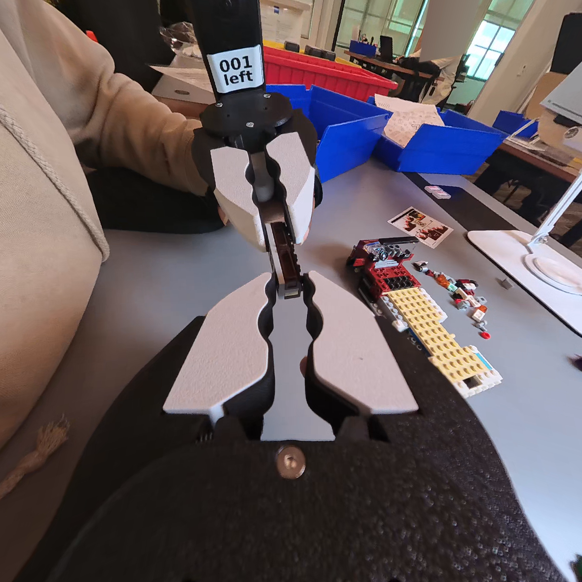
<question>What's the camera-distance offset of the point at [487, 108] beyond the point at [180, 101]? In millimeters, please. Format: JSON</question>
<answer>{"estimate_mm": 3362}</answer>
<question>How far away does the point at [506, 263] sit from the point where this was shot? In millimeters, please. Format: JSON</question>
<answer>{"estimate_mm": 370}</answer>
<question>Please tell me the depth of the point at [129, 195] as seen from the camera. In millimeters, please. Format: JSON</question>
<answer>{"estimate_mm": 292}</answer>
<question>Estimate depth: the point at [577, 307]. In millimeters, please. Format: JSON</question>
<answer>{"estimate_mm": 325}</answer>
<question>I want to know how far the point at [520, 352] is from the camera. In millimeters, please. Format: JSON</question>
<answer>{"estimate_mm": 257}</answer>
<question>The point at [510, 59]: more than 6000 millimetres from the lens or not? Format: JSON</question>
<answer>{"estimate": false}</answer>
<question>Between the point at [180, 101] and the point at [510, 59], what's the distance? In millimeters, please. Format: JSON</question>
<answer>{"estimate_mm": 5378}</answer>
